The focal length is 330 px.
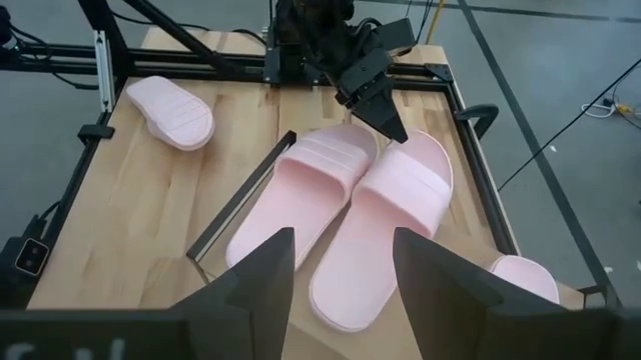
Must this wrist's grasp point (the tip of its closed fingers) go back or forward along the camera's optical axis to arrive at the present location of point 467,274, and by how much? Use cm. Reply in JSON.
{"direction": "back", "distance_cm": 3.7}

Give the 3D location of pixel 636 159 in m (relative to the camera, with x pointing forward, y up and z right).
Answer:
(1.869, 0.133, 1.847)

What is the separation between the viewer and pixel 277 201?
377mm

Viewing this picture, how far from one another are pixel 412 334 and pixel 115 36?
747 mm

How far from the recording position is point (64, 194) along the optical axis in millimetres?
550

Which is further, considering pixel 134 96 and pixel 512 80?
pixel 512 80

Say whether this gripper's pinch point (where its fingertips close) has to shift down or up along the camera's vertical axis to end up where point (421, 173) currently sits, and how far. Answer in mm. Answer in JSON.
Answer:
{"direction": "up", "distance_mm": 29}

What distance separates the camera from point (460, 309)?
67mm

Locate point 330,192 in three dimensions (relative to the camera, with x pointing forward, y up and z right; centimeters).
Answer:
(38.4, -1.2, 1.4)

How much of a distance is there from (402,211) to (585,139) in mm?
2204

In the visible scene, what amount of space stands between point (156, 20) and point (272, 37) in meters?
0.269

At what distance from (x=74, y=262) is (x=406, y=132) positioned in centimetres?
51.9

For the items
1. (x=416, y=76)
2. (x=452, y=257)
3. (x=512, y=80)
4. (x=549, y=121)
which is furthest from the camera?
(x=512, y=80)

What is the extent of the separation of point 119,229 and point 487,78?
2.367 metres

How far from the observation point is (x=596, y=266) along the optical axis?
58.21 inches

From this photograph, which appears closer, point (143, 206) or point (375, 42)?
point (375, 42)

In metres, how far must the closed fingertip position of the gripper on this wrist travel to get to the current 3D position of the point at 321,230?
0.258

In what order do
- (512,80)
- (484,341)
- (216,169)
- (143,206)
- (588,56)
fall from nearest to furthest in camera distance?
1. (484,341)
2. (143,206)
3. (216,169)
4. (512,80)
5. (588,56)

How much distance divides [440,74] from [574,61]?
236.5cm

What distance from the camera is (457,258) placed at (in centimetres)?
8.1

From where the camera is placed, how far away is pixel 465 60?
2.297 m

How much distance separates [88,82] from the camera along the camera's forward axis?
28.11 inches

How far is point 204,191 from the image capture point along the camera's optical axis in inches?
22.63

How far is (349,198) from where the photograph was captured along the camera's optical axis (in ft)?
1.256

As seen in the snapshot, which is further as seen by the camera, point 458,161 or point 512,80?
point 512,80

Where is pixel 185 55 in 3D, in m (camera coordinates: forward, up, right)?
(0.743, 0.292, -0.305)

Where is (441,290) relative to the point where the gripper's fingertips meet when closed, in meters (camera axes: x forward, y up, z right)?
(-0.034, -0.007, 0.018)
